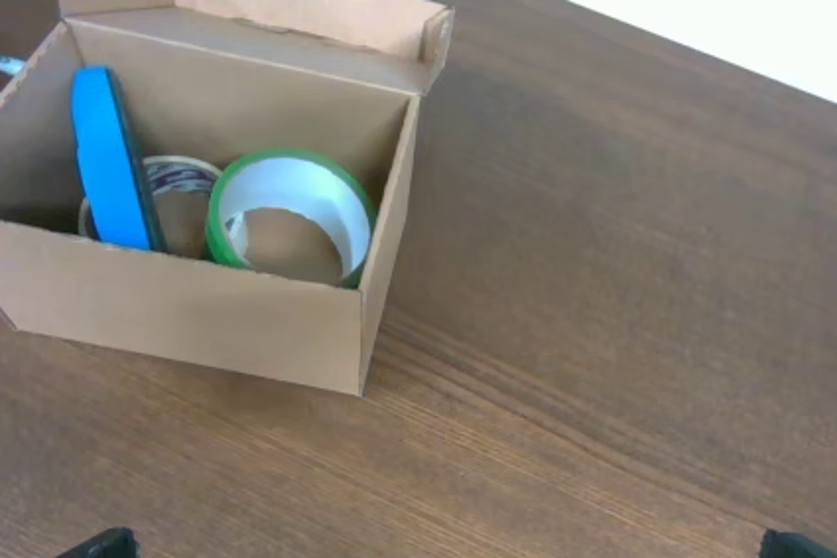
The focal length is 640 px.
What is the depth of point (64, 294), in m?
0.30
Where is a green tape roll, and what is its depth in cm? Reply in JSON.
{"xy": [288, 180], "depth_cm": 36.0}
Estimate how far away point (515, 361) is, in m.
0.38
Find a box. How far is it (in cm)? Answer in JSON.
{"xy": [260, 62], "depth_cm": 33.8}
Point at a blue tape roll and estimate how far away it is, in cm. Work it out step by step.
Position in the image: (113, 172)
Endpoints: (81, 172), (139, 155)
Size in pixels = √((139 − 81)² + (172 − 155)²) = 60 px
Actual size ≈ 2.8 cm
Distance = focal length × actual size / size in pixels = 640 × 2.8 / 60 = 29.9 cm
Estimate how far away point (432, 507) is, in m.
0.33
